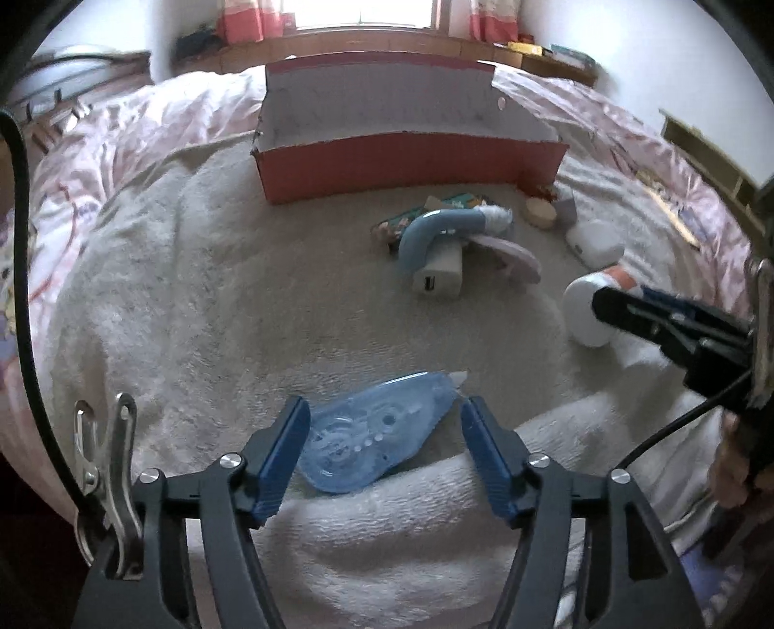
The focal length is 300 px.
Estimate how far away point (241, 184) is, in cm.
22.5
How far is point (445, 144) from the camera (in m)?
0.193
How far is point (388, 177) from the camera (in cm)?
21.3
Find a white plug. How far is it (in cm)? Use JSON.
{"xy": [439, 278], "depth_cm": 15.7}
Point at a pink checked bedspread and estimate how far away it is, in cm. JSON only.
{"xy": [194, 108], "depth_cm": 31.7}
